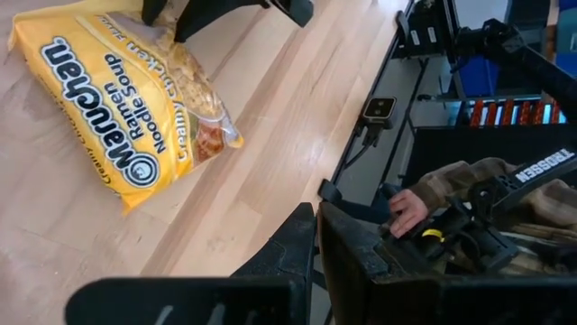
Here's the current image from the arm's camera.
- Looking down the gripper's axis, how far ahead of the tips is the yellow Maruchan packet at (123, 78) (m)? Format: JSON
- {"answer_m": 0.098}
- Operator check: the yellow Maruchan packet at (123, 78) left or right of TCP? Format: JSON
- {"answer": "left"}
